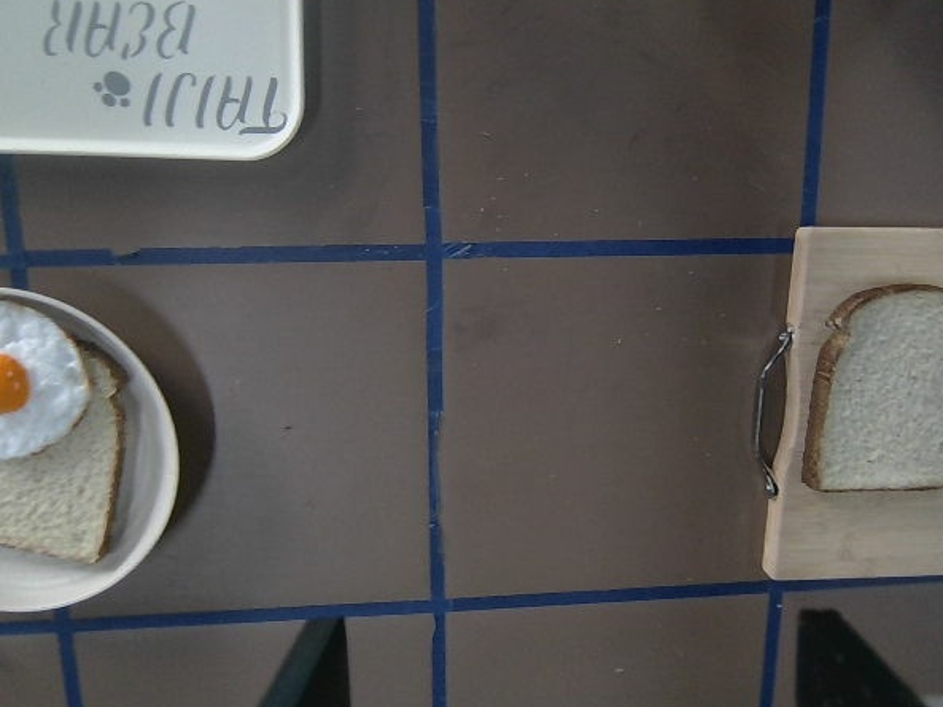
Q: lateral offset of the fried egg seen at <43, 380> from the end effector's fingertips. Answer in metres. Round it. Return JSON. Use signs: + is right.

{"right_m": -0.28}

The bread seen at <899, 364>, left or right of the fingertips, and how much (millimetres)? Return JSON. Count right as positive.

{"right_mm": 231}

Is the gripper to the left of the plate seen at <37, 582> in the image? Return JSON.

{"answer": false}

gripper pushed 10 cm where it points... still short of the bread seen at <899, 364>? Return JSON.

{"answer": true}

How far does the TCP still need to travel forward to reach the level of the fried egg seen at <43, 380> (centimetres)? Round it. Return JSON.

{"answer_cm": 26}

